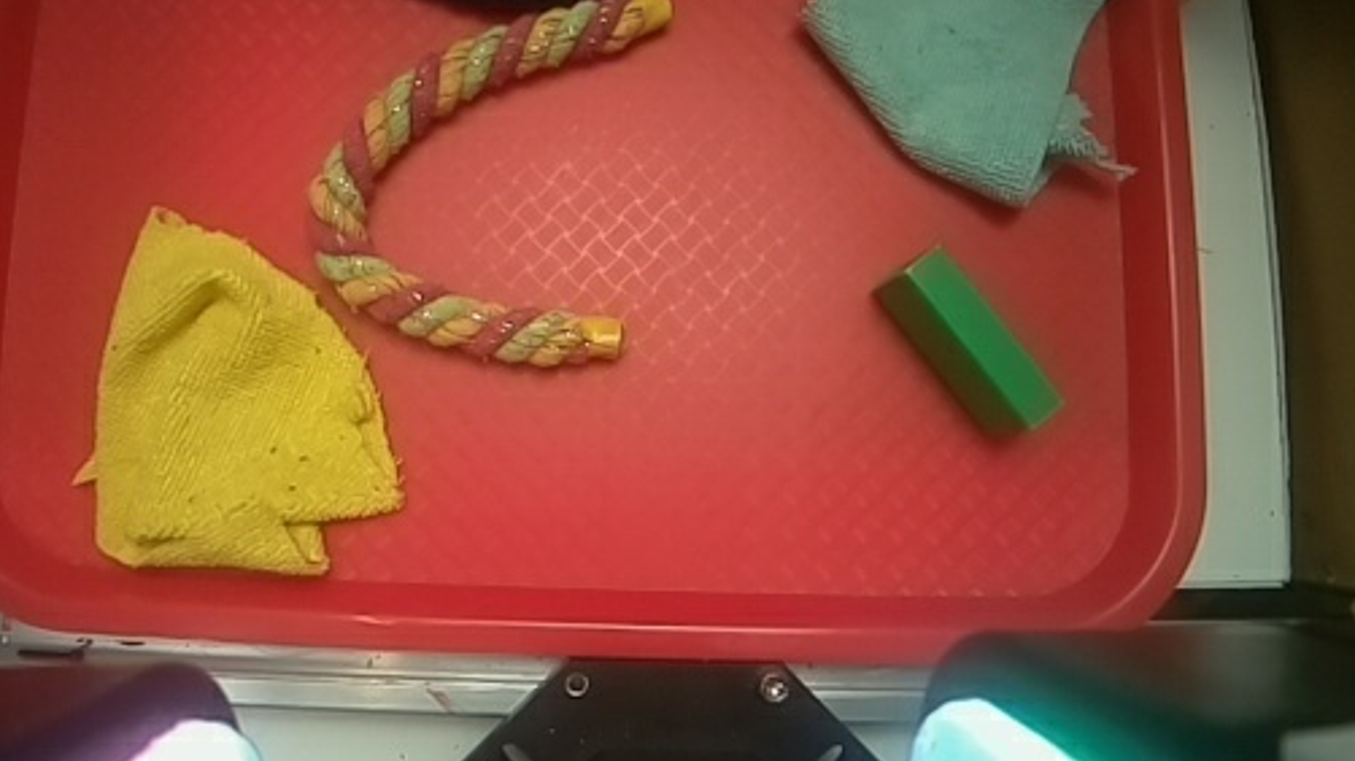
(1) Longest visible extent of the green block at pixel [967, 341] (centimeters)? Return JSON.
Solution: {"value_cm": 6.0}
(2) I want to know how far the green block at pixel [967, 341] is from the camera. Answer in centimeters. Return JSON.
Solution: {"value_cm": 25.7}
